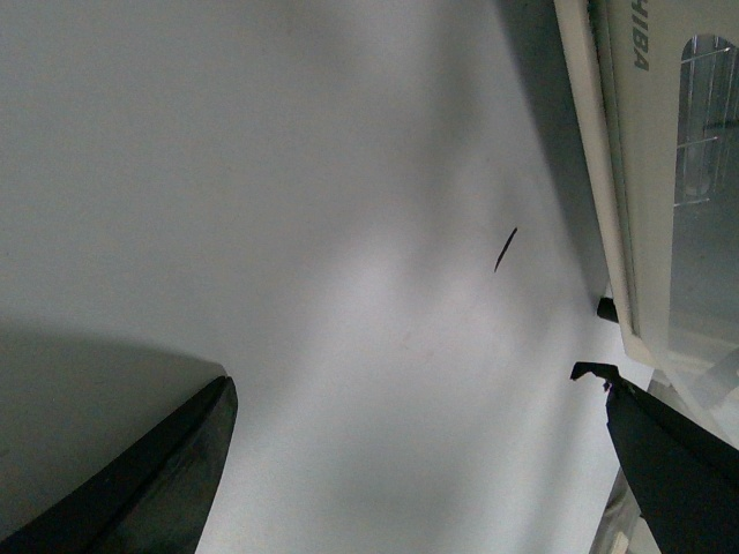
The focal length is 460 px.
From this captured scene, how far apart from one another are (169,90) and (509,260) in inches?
6.38

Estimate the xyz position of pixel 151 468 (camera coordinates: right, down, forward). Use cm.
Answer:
(-3.3, 2.8, 6.9)

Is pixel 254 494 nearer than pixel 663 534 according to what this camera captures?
No

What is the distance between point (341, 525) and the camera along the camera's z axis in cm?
14.7

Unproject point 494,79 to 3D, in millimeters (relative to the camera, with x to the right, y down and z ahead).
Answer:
(43, -69, 156)

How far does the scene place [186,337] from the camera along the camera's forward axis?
0.298 ft

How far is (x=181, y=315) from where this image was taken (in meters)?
0.089

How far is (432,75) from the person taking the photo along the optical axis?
130 mm

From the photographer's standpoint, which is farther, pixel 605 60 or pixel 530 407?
pixel 530 407

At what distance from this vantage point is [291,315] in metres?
0.110

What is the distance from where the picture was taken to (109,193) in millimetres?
74

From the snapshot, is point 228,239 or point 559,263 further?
point 559,263

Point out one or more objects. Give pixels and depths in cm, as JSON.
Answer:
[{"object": "oven", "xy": [665, 150], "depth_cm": 14.9}]

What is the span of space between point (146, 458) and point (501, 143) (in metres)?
0.153

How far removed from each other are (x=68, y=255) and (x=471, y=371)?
166 mm

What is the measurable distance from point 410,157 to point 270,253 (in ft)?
0.175

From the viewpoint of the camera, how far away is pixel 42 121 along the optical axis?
6.6 cm

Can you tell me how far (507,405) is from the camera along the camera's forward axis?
254 mm
